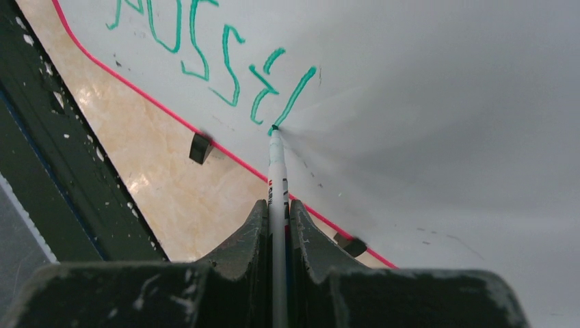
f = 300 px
what is distance of the white marker at pixel column 277, row 178 to the camera
Give it in centimetres. Tell me briefly.
=> About 14.8cm.
distance camera the whiteboard at pixel column 445, row 82
Give it in centimetres. Tell me briefly.
=> Estimated at 11.1cm.
How much deeper does the surface at column 405, row 242 sit in the image than the surface at column 457, row 116 (centimetres)? Tell me briefly.
=> Estimated 8.4cm.
Can you tell how far the surface at column 91, row 18 is from the camera (centimetres)? Tell me briefly.
=> 20.2cm.
what depth is the surface at column 548, row 225 at
Give it in centimetres. Answer in a sentence.
=> The depth is 13.4cm.
